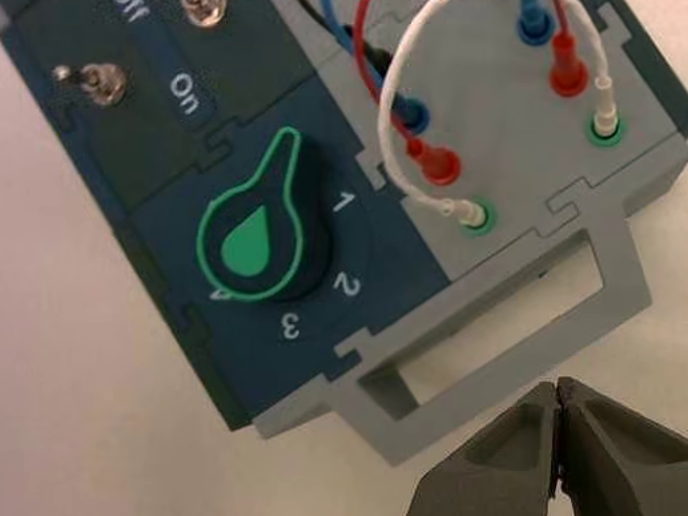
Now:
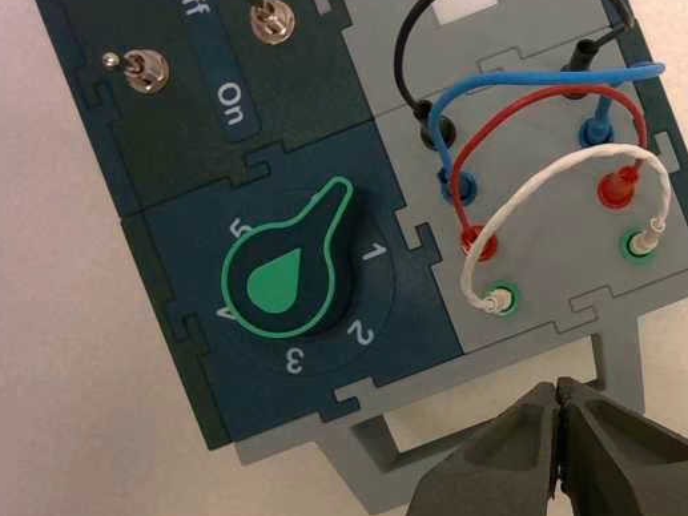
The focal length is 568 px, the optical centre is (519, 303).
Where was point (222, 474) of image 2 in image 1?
[274, 473]
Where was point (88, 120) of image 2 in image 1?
[66, 144]
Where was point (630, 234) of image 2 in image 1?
[591, 116]
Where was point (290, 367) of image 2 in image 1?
[288, 333]
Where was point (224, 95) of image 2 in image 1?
[177, 87]
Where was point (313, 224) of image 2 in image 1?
[271, 179]
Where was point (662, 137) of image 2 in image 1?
[604, 9]
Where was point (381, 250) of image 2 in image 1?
[349, 198]
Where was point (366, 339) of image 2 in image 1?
[353, 290]
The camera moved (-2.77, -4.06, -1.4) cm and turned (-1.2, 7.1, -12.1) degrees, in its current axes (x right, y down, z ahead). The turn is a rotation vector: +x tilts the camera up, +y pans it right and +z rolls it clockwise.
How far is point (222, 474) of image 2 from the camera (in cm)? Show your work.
Same point in image 1: (274, 473)
Lens distortion: small
With the camera's turn undone = (274, 473) rotated by (1.2, -7.1, 12.1) degrees = (156, 405)
Disparity in y = 405 − 474 = -69 px
Pixels from centre = 405 − 303 = 102 px
Depth = (focal length × move down − pixels from centre × move ahead) / disparity = (568 × (-4.06) − 102 × (-1.4)) / (-69) = (-2306.08 − (-142.8)) / (-69) = -2163.28 / (-69) = 31.4 cm
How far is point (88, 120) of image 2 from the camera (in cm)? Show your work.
Same point in image 1: (66, 144)
Lens distortion: small
With the camera's turn undone = (66, 144) rotated by (1.2, -7.1, 12.1) degrees = (-14, 1)
Disparity in y = 1 − 120 = -119 px
Pixels from centre = 1 − 303 = -302 px
Depth = (focal length × move down − pixels from centre × move ahead) / disparity = (568 × (-4.06) − (-302) × (-1.4)) / (-119) = (-2306.08 − 422.8) / (-119) = -2728.88 / (-119) = 22.9 cm
